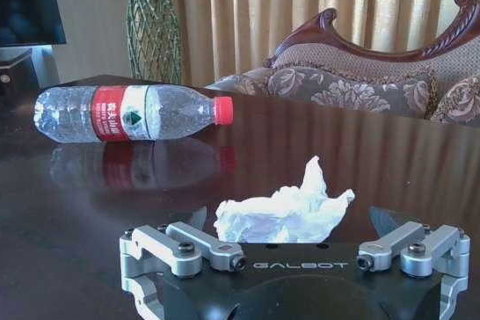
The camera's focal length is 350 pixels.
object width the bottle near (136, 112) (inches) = 2.3
